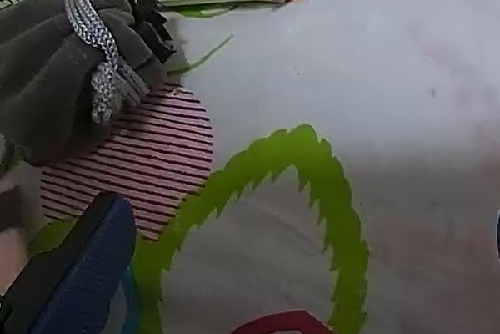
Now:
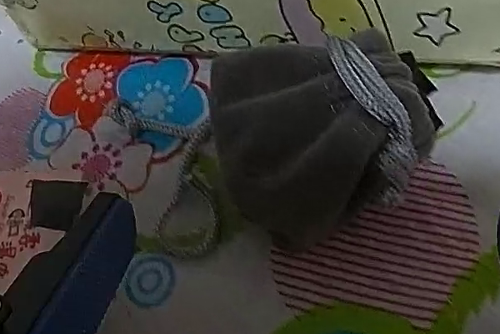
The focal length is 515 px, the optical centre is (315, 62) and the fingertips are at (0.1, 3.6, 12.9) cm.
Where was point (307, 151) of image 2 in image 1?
[35, 78]
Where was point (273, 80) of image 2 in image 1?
[24, 24]
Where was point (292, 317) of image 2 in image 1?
[46, 224]
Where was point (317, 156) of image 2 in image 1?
[41, 81]
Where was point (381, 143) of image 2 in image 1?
[93, 65]
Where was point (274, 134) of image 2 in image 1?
[17, 67]
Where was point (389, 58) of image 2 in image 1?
out of view
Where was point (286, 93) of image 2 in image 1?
[28, 33]
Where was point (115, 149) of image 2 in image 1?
out of view
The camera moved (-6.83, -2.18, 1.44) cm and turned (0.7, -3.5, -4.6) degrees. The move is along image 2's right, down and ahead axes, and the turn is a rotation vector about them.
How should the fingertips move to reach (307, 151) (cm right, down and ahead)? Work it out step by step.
Match in image 1: (35, 78)
Lens distortion: too large to triangulate
Estimated depth ~ 12.0 cm
Right of the camera = (x - centre x) * depth / focal length = (307 - 315) * 12.0 / 515 = -0.2 cm
Down from the camera = (y - centre y) * depth / focal length = (151 - 62) * 12.0 / 515 = 2.1 cm
From the fingertips = (right, down, depth) - fingertips = (-0.2, 2.1, 12.0) - (0.1, 3.6, 12.9) = (-0.3, -1.5, -0.9) cm
Between the fingers? maybe
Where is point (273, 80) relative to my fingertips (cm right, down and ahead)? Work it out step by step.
Match in image 1: (24, 24)
Lens distortion: too large to triangulate
Estimated depth ~ 13.1 cm
Right of the camera = (x - centre x) * depth / focal length = (273 - 315) * 13.1 / 515 = -1.1 cm
Down from the camera = (y - centre y) * depth / focal length = (80 - 62) * 13.1 / 515 = 0.5 cm
From the fingertips = (right, down, depth) - fingertips = (-1.1, 0.5, 13.1) - (0.1, 3.6, 12.9) = (-1.2, -3.1, 0.2) cm
Between the fingers? no
